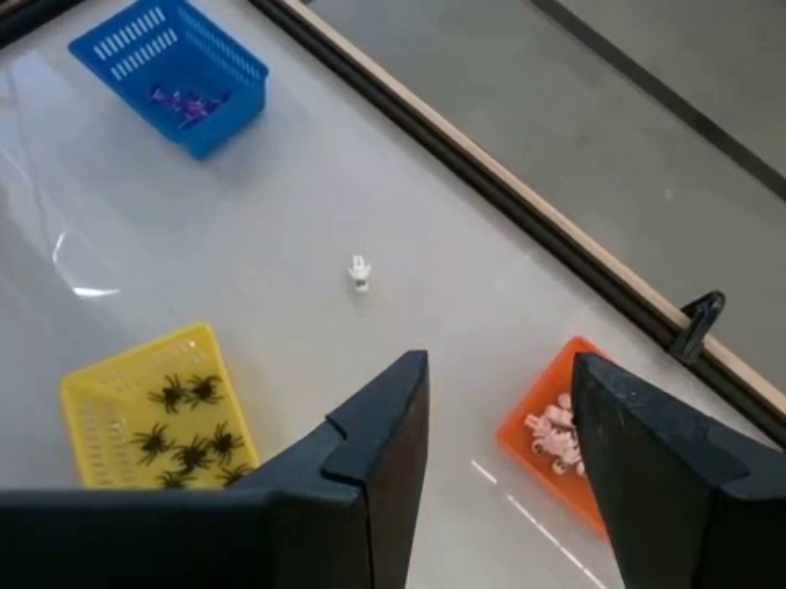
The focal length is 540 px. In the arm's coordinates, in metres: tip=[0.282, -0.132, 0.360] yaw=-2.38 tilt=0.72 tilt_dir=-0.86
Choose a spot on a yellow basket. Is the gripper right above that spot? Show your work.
Yellow basket: at (118, 403)
Going straight down, the gripper lands at: (453, 466)
Offset right in the picture: about -0.275 m
Offset up in the picture: about 0.044 m
Picture right, in the arm's axes = (cos(yaw), sin(yaw)) = (cos(-2.38), sin(-2.38)) = (-0.724, -0.690)
Picture up, in the arm's axes = (-sin(yaw), cos(yaw)) = (0.690, -0.724)
Move = offset right * picture right + offset up * picture up = -0.275 * (-0.724, -0.690) + 0.044 * (0.690, -0.724) = (0.229, 0.158) m
Target = tip + move = (0.282, -0.132) + (0.229, 0.158) = (0.511, 0.026) m
Length of the move = sqrt(0.229^2 + 0.158^2) = 0.278 m
Lined up (within 0.02 m)? 0.278 >= 0.02, so no
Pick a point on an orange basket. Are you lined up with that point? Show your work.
Orange basket: at (570, 485)
Going straight down, the gripper lands at: (453, 466)
Offset right in the picture: about 0.100 m
Offset up in the picture: about -0.015 m
Picture right, in the arm's axes = (cos(yaw), sin(yaw)) = (cos(-2.38), sin(-2.38)) = (-0.724, -0.690)
Picture up, in the arm's axes = (-sin(yaw), cos(yaw)) = (0.690, -0.724)
Move = offset right * picture right + offset up * picture up = 0.100 * (-0.724, -0.690) + (-0.015) * (0.690, -0.724) = (-0.083, -0.058) m
Target = tip + move = (0.282, -0.132) + (-0.083, -0.058) = (0.199, -0.190) m
Length of the move = sqrt((-0.083)^2 + (-0.058)^2) = 0.101 m
Lined up (within 0.02 m)? 0.101 >= 0.02, so no
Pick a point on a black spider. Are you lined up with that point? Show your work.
Black spider: at (156, 444)
Going straight down, the gripper lands at: (453, 466)
Offset right in the picture: about -0.242 m
Offset up in the picture: about 0.013 m
Picture right, in the arm's axes = (cos(yaw), sin(yaw)) = (cos(-2.38), sin(-2.38)) = (-0.724, -0.690)
Picture up, in the arm's axes = (-sin(yaw), cos(yaw)) = (0.690, -0.724)
Move = offset right * picture right + offset up * picture up = -0.242 * (-0.724, -0.690) + 0.013 * (0.690, -0.724) = (0.184, 0.158) m
Target = tip + move = (0.282, -0.132) + (0.184, 0.158) = (0.466, 0.026) m
Length of the move = sqrt(0.184^2 + 0.158^2) = 0.243 m
Lined up (within 0.02 m)? 0.243 >= 0.02, so no
